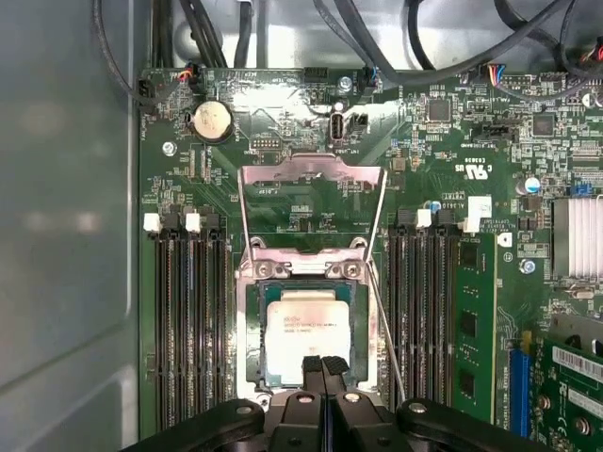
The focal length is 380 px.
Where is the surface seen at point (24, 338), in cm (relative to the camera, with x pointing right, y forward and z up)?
(-8.8, 11.8, -3.5)

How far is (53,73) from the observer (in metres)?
0.131

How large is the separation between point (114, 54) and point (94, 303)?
0.118 m

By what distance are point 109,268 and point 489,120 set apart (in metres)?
0.212

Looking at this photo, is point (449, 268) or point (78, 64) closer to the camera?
point (78, 64)

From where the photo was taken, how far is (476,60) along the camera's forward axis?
0.638ft

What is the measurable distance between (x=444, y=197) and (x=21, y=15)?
195 mm

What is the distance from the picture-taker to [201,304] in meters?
0.199

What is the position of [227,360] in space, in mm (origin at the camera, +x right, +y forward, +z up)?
(-38, 200, -70)

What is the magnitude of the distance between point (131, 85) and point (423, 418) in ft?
0.650

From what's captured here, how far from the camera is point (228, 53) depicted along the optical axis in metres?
0.218

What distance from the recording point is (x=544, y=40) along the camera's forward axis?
0.661ft

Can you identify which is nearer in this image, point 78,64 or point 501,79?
point 78,64

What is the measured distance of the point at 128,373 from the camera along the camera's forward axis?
0.194 metres

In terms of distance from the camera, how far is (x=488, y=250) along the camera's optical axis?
173mm

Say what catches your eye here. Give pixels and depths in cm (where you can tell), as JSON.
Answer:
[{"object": "thin silvery windowed cpu cover", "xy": [311, 172]}, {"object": "thin wire lever", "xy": [387, 334]}, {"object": "small square silvery cpu", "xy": [303, 330], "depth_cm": 19.4}]

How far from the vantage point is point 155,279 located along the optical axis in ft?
0.650

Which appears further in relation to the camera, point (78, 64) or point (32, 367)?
point (78, 64)
